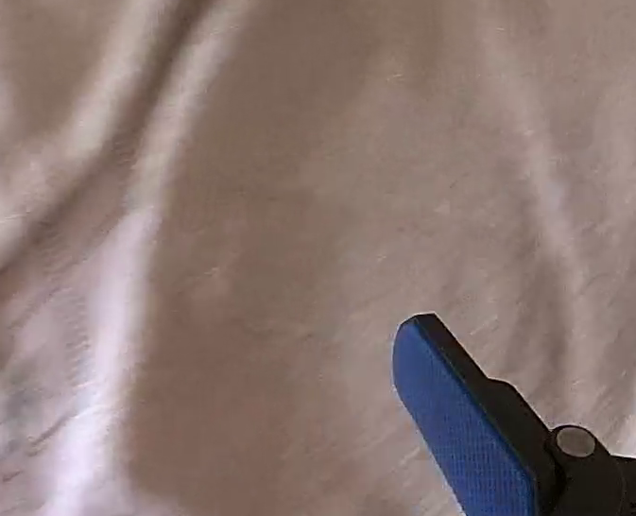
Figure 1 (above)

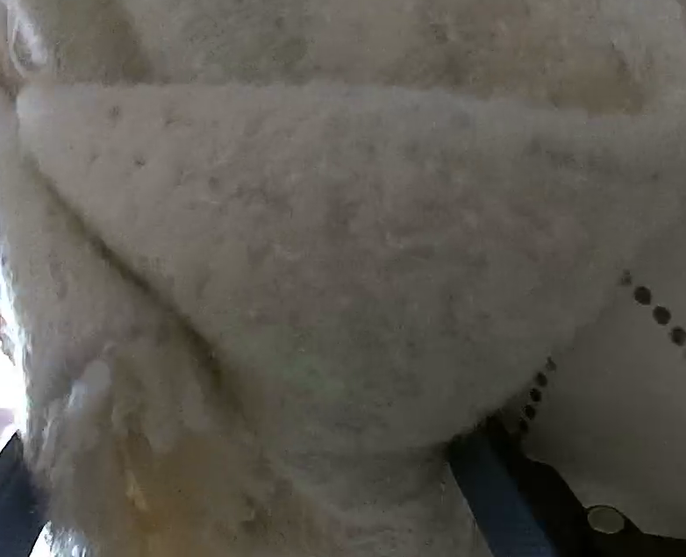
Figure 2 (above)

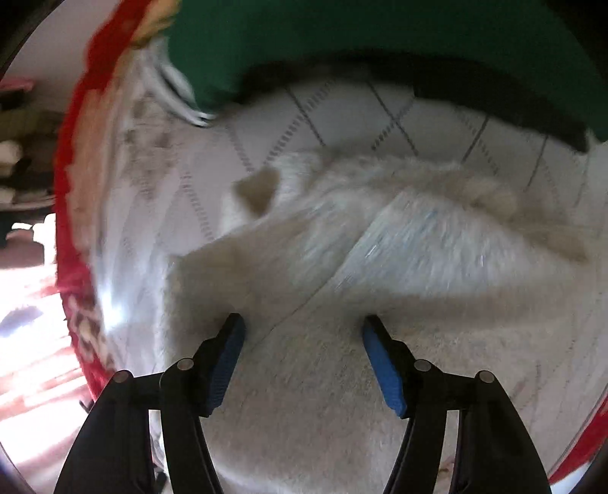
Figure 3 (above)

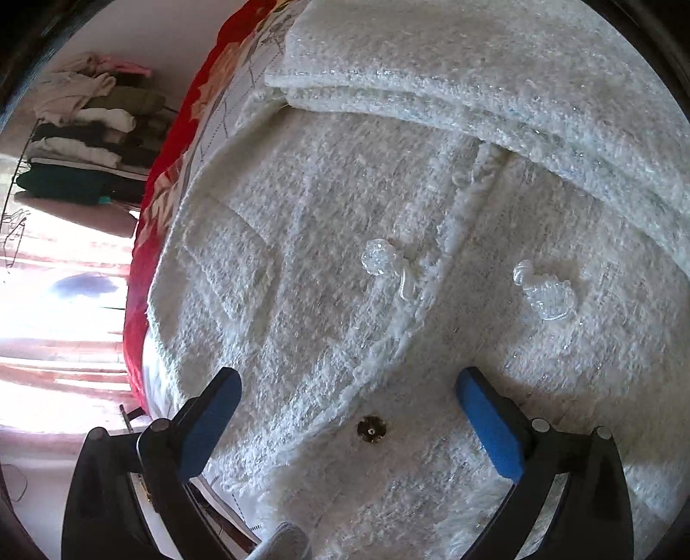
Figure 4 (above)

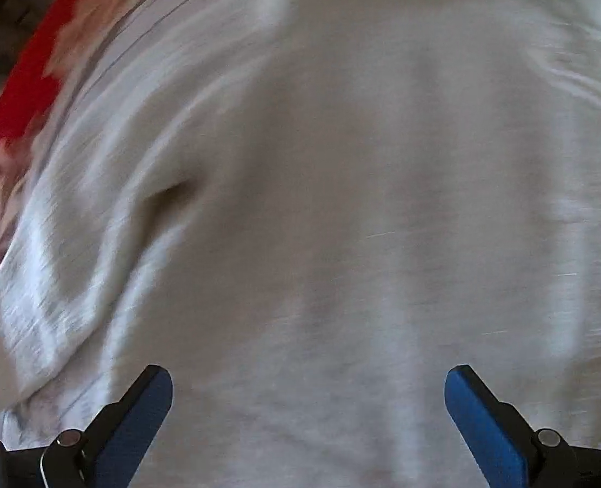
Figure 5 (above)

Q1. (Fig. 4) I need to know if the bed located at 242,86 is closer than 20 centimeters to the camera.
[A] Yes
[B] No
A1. [B]

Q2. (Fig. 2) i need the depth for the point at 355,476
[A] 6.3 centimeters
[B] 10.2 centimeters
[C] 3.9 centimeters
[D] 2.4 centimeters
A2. [B]

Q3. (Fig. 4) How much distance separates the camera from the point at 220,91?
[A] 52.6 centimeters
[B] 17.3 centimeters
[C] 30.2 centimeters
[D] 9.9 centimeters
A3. [C]

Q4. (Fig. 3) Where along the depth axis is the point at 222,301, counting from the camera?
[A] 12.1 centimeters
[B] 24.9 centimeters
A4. [A]

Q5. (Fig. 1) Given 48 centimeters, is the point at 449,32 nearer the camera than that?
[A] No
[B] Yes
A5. [B]

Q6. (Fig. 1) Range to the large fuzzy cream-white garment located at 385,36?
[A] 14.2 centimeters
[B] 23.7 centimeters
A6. [B]

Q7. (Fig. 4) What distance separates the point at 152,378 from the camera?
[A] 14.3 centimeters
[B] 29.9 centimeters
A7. [B]

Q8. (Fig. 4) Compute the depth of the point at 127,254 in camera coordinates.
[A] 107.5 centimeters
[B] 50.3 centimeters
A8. [A]

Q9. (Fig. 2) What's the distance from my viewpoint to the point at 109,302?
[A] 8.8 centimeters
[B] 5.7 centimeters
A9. [A]

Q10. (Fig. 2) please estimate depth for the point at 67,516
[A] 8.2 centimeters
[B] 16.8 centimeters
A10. [A]

